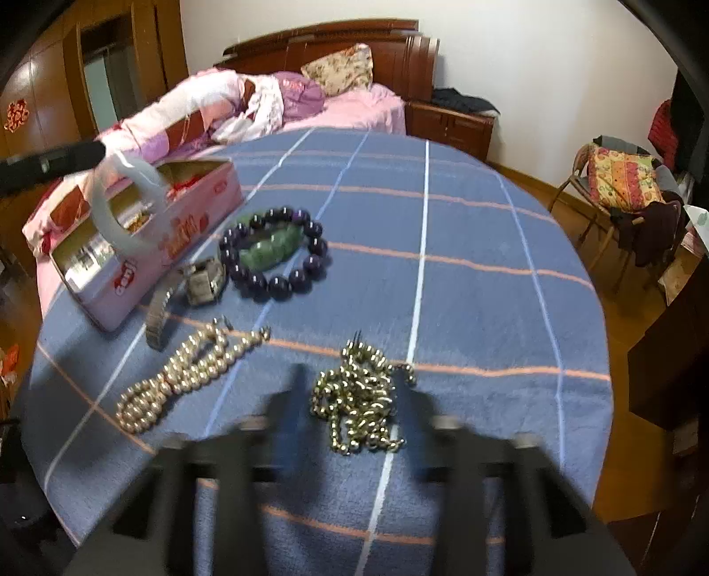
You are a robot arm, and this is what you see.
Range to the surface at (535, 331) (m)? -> 0.141
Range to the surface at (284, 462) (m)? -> 0.065
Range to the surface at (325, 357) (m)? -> 0.146
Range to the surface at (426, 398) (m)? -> 0.093
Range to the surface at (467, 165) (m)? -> 0.289
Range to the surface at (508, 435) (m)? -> 0.103
